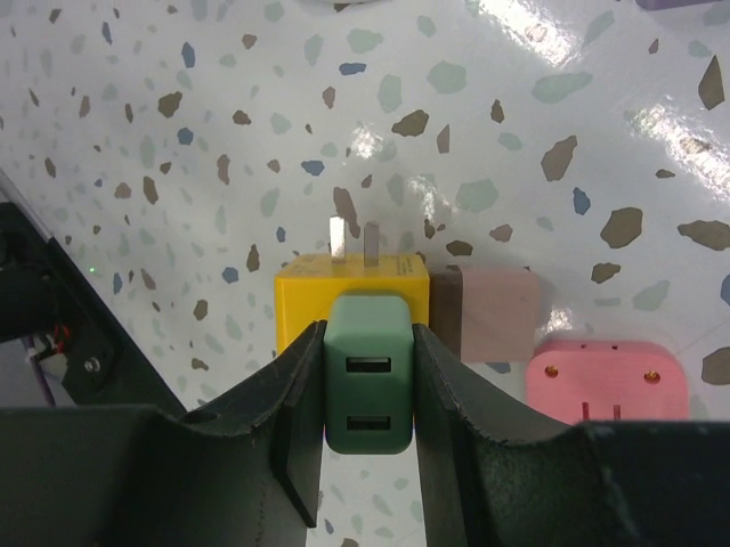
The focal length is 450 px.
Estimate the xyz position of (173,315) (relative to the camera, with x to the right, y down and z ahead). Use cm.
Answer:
(-15.8, 2.7, 35.3)

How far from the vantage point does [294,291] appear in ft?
0.550

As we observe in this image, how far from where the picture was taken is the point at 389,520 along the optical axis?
68 mm

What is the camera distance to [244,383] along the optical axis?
9.1 cm

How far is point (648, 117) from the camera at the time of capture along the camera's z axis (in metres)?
0.180

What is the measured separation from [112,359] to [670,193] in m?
0.425

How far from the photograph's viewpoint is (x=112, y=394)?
0.419m

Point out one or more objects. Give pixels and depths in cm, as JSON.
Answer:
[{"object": "green USB charger plug", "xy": [367, 385], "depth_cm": 11.9}]

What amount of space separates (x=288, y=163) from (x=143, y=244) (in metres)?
0.161

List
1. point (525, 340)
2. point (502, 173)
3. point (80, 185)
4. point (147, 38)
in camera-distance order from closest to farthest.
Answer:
point (525, 340) < point (502, 173) < point (147, 38) < point (80, 185)

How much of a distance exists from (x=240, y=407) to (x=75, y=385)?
0.458m

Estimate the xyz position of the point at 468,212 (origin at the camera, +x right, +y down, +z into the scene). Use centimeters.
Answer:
(4.7, -3.4, 22.4)

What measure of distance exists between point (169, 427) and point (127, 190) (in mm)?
371

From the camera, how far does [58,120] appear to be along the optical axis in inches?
14.67

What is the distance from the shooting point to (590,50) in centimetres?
18.4

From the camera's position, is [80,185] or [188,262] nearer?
[188,262]

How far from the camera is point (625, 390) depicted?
191 mm

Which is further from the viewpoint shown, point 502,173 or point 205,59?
point 205,59
